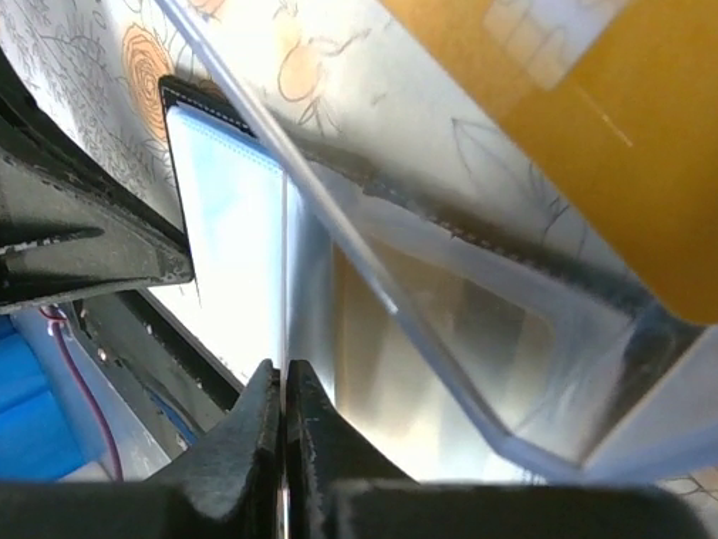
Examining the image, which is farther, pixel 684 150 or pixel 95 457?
pixel 95 457

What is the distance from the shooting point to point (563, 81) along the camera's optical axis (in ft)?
0.33

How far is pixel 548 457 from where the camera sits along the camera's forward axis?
0.13 metres

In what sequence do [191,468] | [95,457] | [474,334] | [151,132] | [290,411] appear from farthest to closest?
[95,457] > [151,132] > [474,334] > [290,411] > [191,468]

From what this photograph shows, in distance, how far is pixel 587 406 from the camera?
12.2 cm

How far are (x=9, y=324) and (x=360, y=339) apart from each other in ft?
2.54

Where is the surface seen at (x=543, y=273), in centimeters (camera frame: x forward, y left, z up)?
(11.6, -3.3, -0.1)

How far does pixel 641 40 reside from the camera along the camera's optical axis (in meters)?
0.09

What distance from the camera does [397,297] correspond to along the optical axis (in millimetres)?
147

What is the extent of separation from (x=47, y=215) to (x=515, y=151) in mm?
165

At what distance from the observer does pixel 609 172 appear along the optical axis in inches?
3.94

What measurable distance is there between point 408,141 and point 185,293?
0.520 ft

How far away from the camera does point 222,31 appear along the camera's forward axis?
0.525 feet

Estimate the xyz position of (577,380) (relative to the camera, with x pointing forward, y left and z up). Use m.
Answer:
(0.121, -0.041, -0.021)

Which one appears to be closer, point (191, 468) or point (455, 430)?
point (191, 468)

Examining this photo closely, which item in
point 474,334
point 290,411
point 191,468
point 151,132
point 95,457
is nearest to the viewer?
point 191,468

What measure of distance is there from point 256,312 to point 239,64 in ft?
0.26

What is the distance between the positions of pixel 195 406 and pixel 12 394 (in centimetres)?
51.3

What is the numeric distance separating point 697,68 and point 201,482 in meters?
0.08

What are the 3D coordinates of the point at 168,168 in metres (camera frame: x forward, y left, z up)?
(0.218, 0.069, 0.037)

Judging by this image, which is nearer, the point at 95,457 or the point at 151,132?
the point at 151,132

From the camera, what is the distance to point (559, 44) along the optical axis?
0.320 feet

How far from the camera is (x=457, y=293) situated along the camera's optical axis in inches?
5.30
